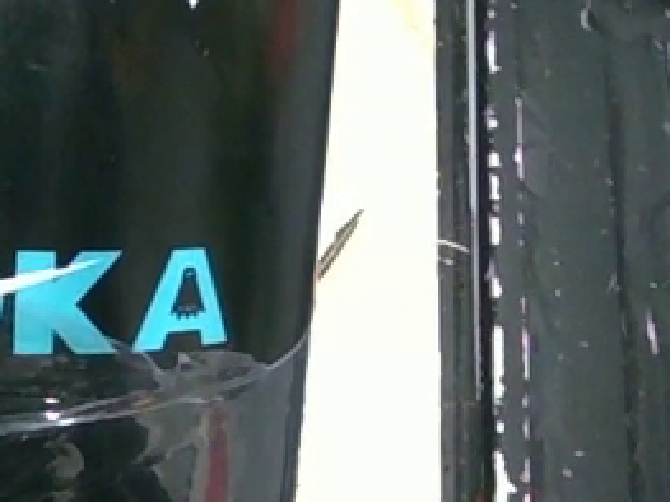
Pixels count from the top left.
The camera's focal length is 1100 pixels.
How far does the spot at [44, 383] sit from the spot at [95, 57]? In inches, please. 0.9 inches
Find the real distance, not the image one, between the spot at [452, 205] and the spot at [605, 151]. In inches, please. 2.2 inches
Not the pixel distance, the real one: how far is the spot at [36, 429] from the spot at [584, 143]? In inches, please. 13.4 inches
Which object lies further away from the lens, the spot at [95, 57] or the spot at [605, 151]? the spot at [605, 151]
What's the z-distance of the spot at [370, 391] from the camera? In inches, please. 13.7 inches
